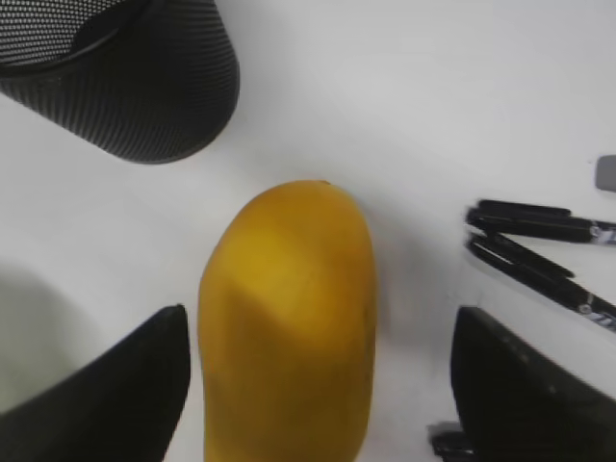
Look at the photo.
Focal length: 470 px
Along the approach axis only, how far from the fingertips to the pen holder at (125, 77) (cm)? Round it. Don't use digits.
Three centimetres.
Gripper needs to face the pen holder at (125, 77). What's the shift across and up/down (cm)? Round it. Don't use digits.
Left five centimetres, up six centimetres.
